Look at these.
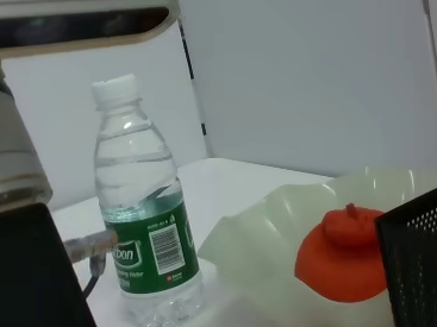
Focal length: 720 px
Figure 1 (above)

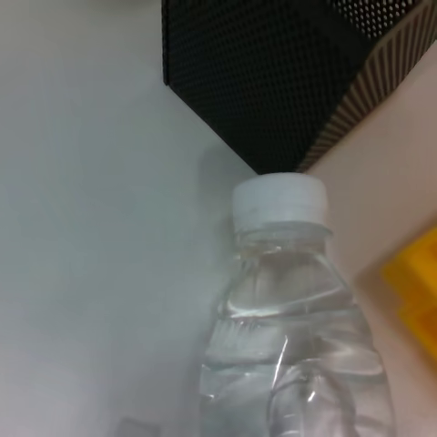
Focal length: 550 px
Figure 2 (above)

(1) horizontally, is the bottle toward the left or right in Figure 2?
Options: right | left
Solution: right
